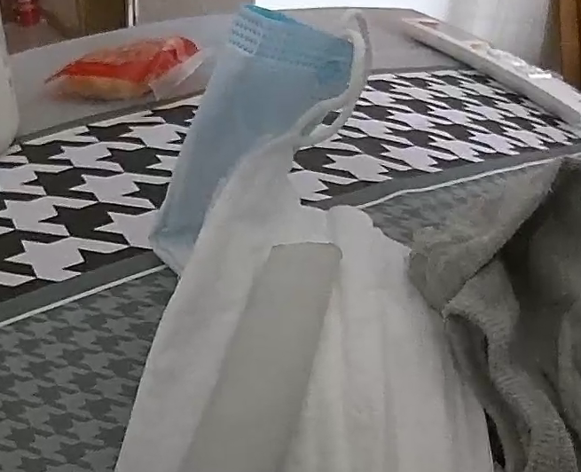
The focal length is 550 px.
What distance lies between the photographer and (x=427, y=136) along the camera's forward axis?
29.9cm

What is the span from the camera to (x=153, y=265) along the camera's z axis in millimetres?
187

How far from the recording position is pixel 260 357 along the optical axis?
0.14 metres

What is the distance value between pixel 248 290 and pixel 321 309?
0.068 feet

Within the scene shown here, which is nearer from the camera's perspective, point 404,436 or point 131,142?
point 404,436

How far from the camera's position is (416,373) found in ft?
0.47

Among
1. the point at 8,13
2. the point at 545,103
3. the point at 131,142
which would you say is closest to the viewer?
the point at 131,142

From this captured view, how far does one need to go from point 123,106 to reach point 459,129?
194 mm

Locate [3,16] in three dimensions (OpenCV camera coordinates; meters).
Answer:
(-1.775, -1.572, 3.080)

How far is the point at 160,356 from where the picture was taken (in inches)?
5.28

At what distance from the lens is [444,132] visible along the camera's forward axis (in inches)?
12.11

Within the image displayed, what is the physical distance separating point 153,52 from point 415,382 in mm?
237

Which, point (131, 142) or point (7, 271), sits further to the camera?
point (131, 142)

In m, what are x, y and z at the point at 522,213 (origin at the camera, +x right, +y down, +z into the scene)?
(0.069, -0.010, 0.155)

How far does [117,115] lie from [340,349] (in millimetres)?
197

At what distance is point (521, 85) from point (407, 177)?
7.95 inches

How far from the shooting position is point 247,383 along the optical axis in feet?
0.43

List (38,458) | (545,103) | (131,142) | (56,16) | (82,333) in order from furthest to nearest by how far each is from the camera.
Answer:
(56,16), (545,103), (131,142), (82,333), (38,458)

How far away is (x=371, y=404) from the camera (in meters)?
0.13

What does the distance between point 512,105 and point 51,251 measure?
1.085 feet

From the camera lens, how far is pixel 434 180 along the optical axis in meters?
0.26

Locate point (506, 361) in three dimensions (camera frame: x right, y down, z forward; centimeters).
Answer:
(6.1, 3.2, 14.1)
